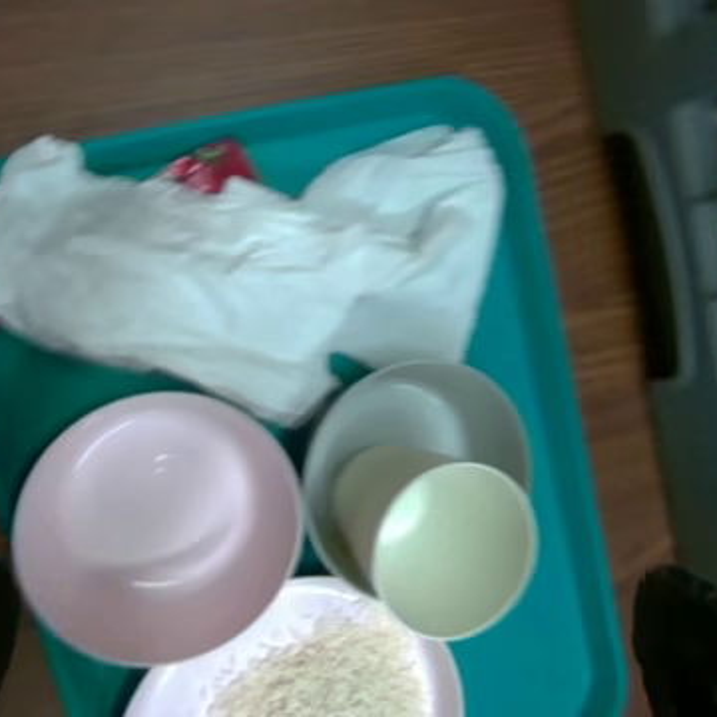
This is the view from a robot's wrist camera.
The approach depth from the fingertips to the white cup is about 16.3 cm.
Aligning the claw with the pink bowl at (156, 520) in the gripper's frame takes 8.4 cm left and 13.7 cm down.
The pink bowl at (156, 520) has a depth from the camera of 31.6 cm.
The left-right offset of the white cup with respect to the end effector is 4.9 cm right.
